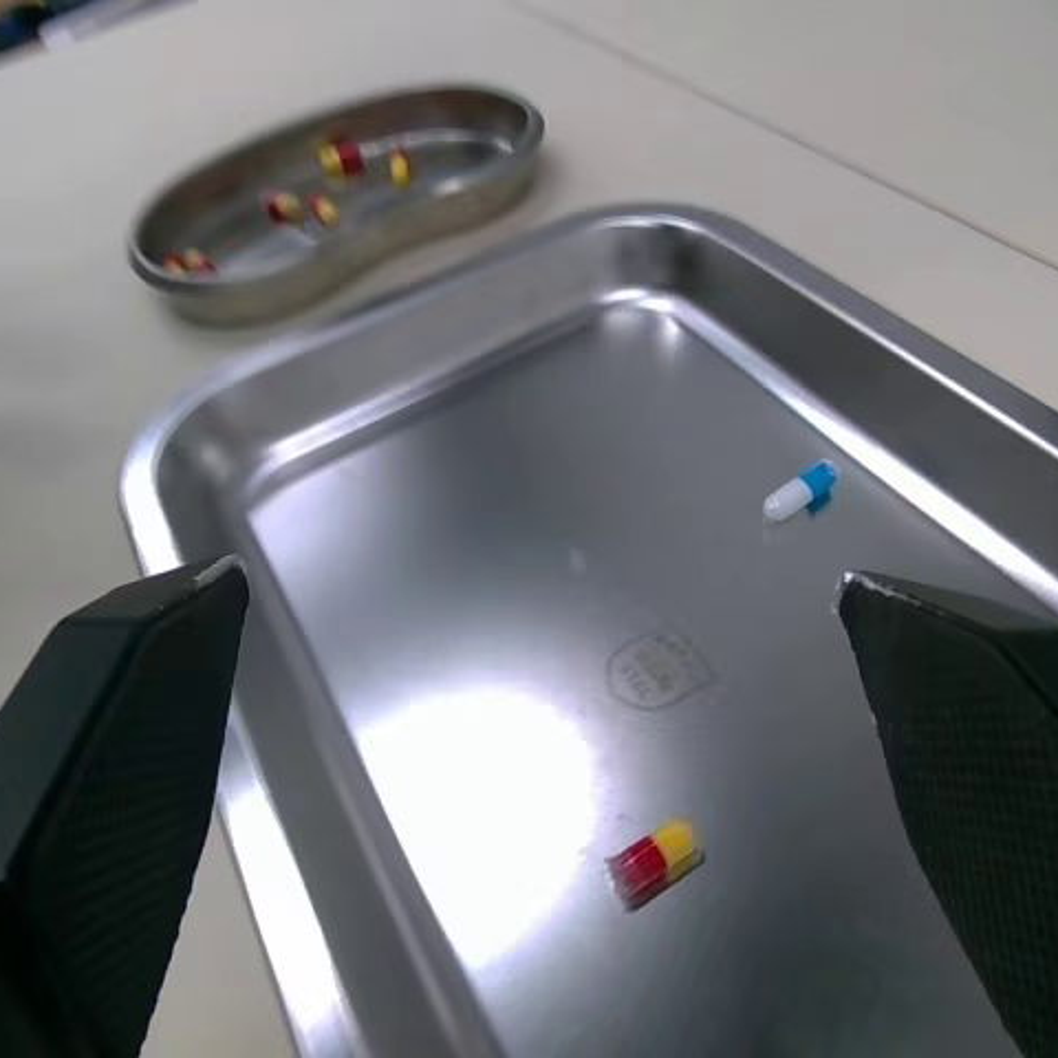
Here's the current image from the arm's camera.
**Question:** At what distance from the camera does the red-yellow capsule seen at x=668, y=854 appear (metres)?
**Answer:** 0.18

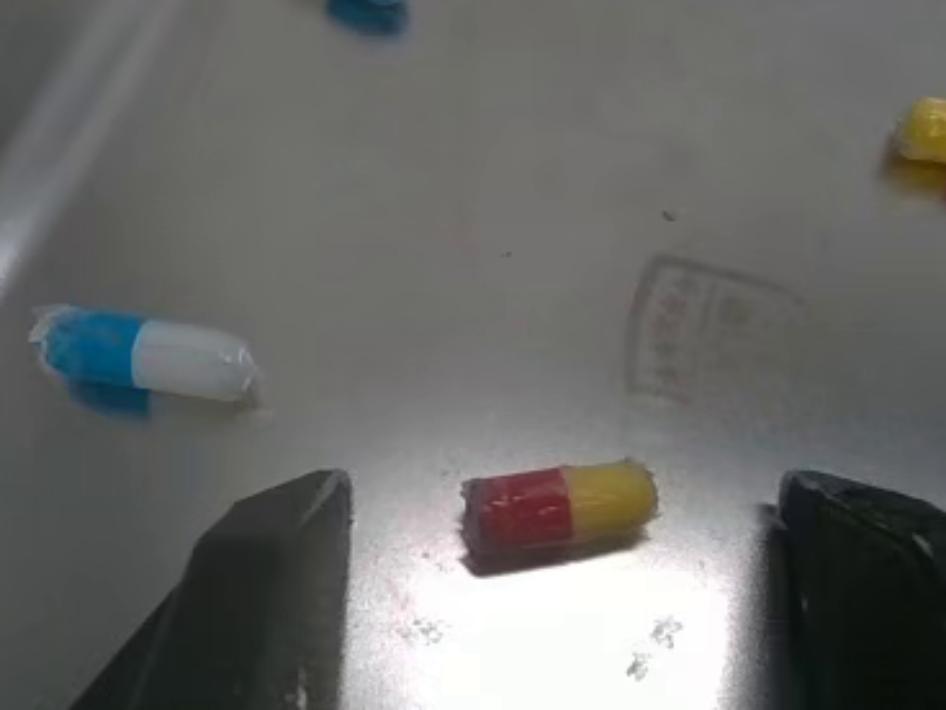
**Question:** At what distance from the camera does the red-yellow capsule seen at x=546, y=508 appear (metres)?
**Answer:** 0.10

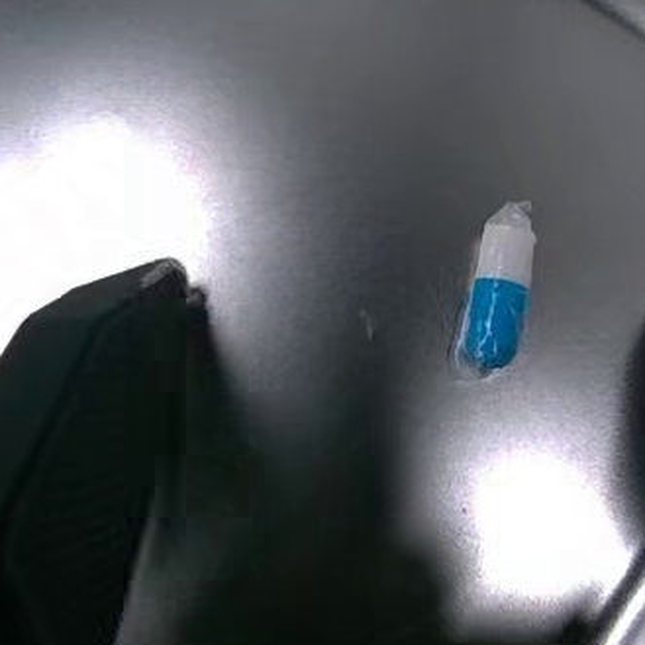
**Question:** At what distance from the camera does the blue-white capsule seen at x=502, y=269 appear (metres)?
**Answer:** 0.11

